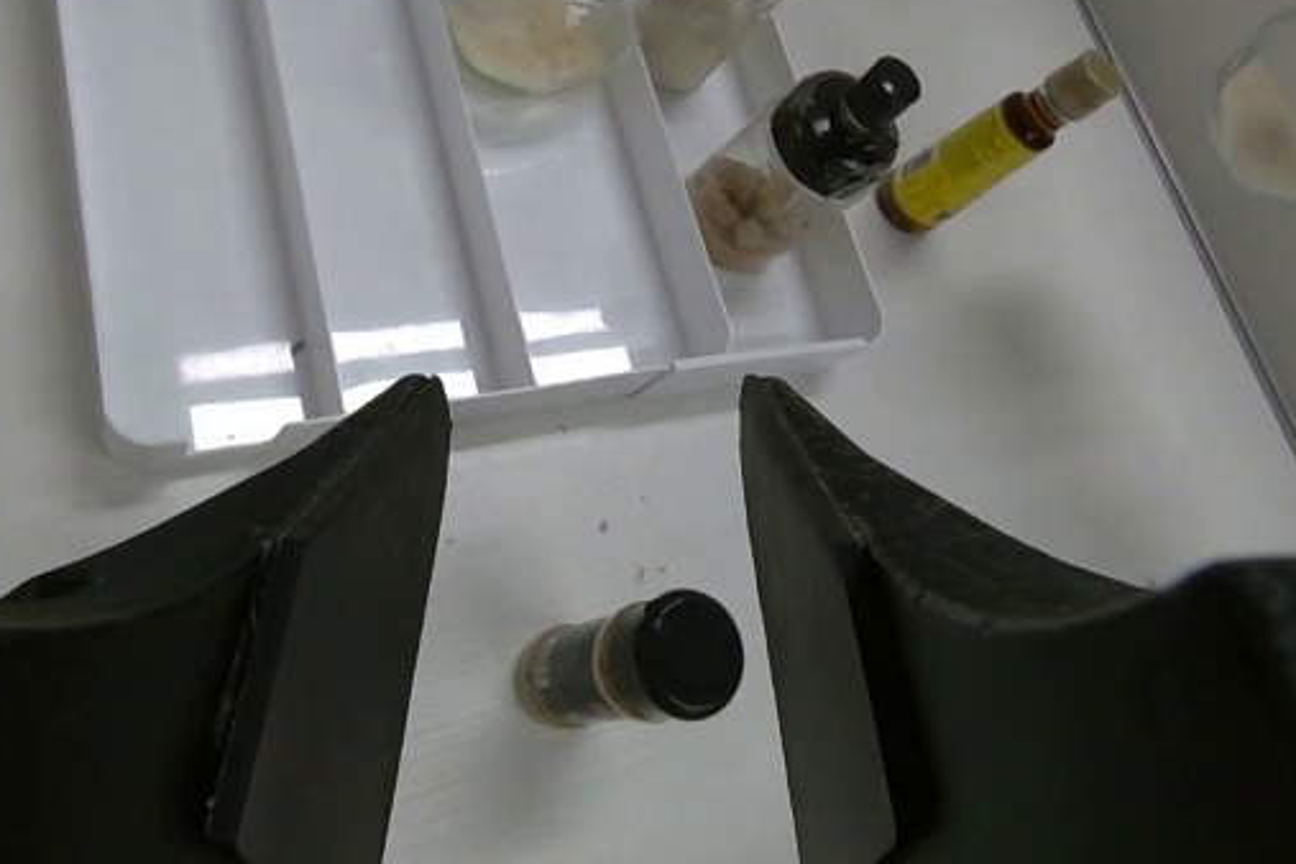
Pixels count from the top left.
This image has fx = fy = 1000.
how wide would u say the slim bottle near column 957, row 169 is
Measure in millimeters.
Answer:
35 millimeters or so.
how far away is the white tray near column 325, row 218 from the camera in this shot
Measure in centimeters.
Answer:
Around 43.4 centimeters.
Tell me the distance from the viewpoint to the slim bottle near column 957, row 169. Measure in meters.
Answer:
Looks like 0.571 meters.
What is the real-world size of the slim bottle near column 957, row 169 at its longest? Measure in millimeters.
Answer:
Maybe 153 millimeters.
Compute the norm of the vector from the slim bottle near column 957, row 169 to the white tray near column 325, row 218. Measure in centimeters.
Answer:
Around 34.9 centimeters.
